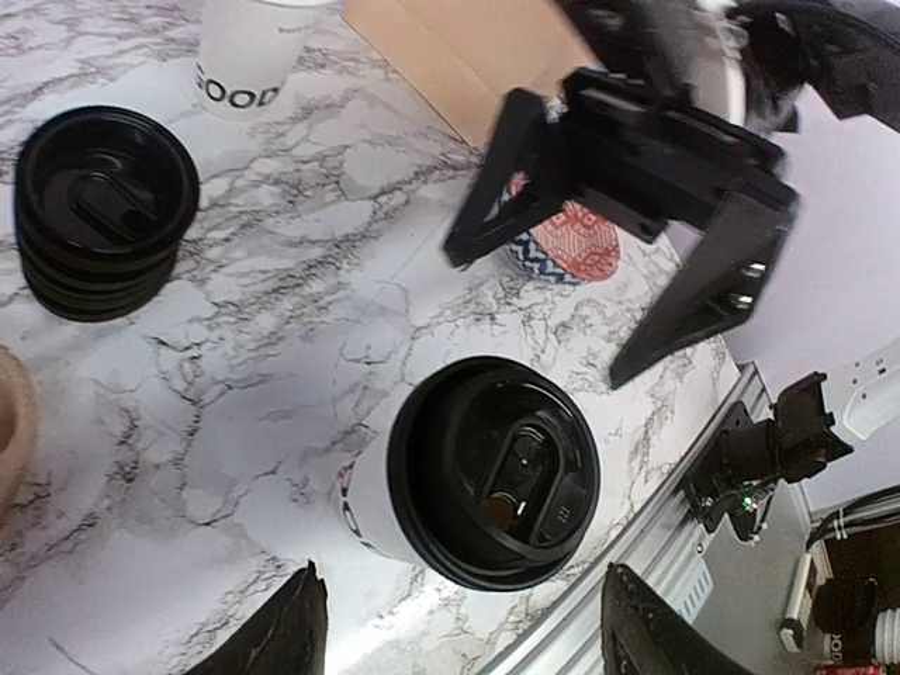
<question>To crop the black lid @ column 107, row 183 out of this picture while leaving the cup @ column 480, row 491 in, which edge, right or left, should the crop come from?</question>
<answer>Left.</answer>
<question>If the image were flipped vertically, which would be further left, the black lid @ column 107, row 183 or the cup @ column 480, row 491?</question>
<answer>The black lid.</answer>
